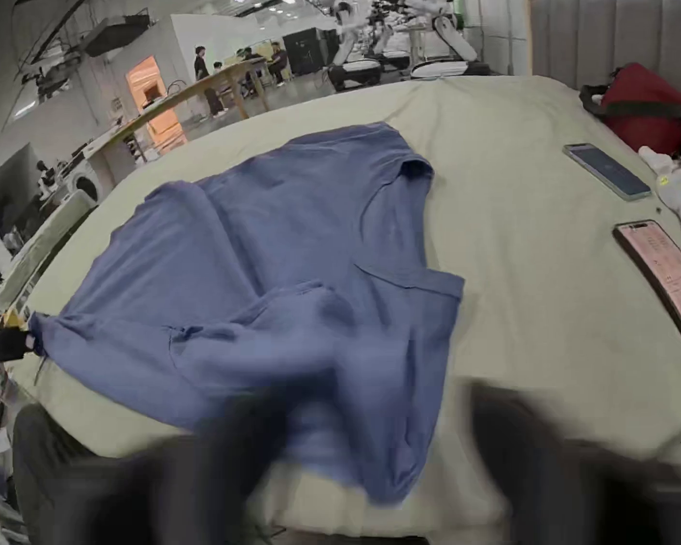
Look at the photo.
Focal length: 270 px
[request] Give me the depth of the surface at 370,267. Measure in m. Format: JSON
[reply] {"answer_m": 0.222}
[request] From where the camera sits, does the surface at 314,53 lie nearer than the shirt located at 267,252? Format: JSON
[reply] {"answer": false}
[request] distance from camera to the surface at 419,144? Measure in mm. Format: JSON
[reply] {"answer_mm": 384}
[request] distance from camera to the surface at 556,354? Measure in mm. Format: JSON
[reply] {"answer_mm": 139}
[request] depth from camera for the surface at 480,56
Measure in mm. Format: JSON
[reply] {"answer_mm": 2633}
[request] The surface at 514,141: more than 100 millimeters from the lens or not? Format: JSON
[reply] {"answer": true}
